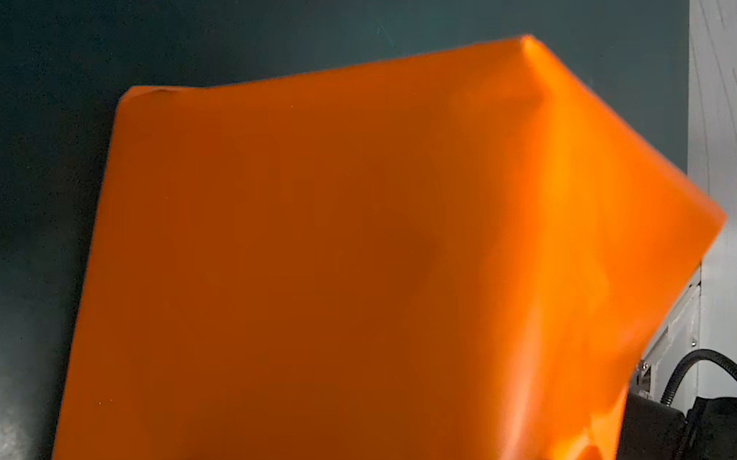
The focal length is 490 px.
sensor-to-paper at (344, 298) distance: 9 cm
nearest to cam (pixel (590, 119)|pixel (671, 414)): pixel (590, 119)
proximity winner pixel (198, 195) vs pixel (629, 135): pixel (629, 135)
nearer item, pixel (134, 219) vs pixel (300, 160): pixel (300, 160)
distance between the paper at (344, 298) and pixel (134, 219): 7 cm
